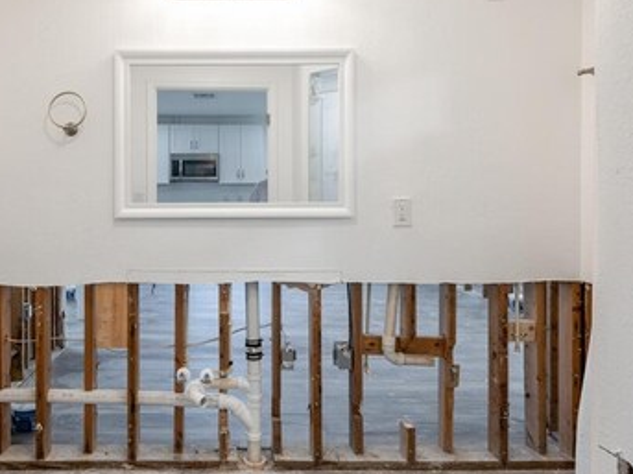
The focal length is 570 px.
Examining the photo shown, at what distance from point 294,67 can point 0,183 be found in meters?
1.26

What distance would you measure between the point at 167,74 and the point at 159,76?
0.03m

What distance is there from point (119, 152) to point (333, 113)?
0.86 m

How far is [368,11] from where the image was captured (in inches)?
90.4

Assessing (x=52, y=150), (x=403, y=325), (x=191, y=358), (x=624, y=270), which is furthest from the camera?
(x=191, y=358)

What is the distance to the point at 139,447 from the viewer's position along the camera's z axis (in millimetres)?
2290

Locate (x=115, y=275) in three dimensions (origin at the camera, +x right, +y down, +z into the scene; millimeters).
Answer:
(-811, 156, 2185)

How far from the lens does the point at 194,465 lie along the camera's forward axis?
7.35 ft

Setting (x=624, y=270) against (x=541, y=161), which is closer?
(x=624, y=270)

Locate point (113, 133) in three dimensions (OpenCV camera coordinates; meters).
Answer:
(-0.80, -0.41, 2.14)

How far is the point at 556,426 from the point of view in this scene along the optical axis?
103 inches

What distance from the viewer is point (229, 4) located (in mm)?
2207

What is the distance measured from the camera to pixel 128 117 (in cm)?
215

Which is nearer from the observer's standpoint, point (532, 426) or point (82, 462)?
point (82, 462)

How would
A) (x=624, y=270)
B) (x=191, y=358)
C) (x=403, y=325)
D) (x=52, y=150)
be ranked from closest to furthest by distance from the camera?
(x=624, y=270)
(x=52, y=150)
(x=403, y=325)
(x=191, y=358)

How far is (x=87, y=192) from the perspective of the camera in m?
2.15

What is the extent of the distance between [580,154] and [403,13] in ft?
2.93

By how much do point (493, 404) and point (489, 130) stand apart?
1.12 meters

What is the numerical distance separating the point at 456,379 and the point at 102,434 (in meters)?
1.57

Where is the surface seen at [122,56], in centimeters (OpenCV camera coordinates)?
(-76, -71, 213)

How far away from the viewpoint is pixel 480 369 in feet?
13.4

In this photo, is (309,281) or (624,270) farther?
(309,281)

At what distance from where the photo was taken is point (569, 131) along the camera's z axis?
2454 millimetres
